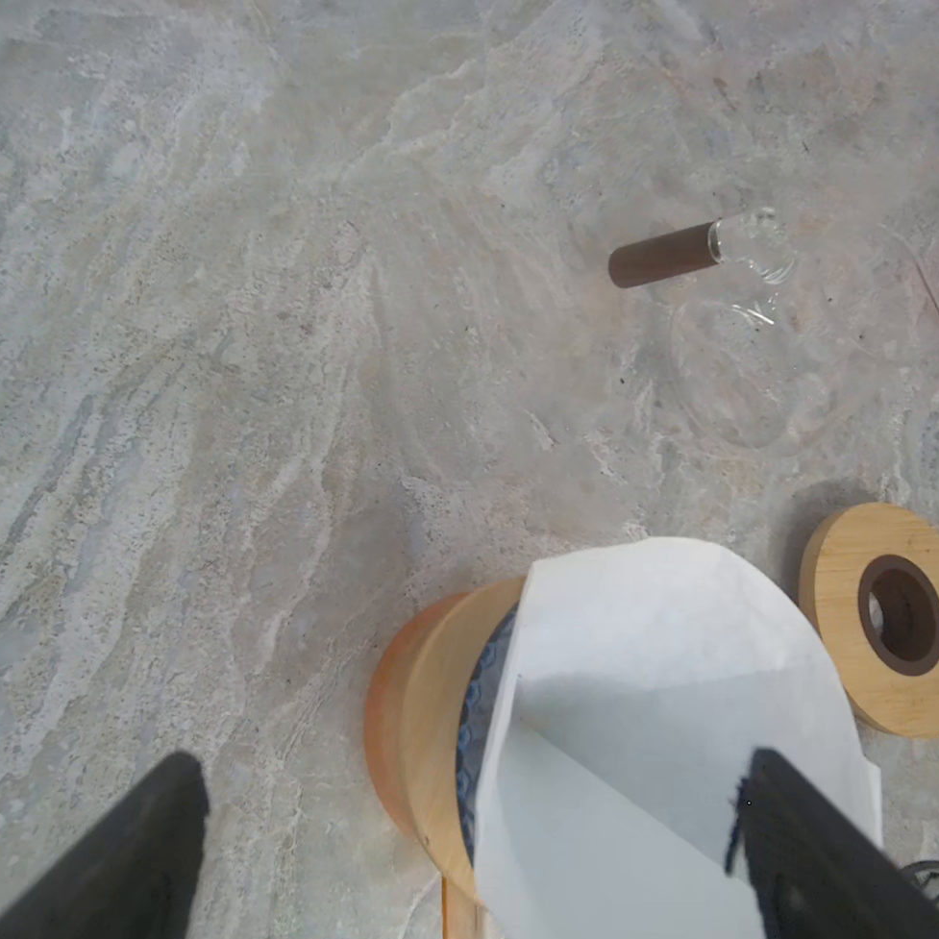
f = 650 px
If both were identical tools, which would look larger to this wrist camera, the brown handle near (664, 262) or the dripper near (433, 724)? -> the dripper
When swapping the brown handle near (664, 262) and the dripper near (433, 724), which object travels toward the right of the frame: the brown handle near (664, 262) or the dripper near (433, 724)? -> the dripper
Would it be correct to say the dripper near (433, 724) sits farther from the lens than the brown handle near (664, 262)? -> no
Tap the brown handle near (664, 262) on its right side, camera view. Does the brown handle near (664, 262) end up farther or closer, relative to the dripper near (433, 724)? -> closer
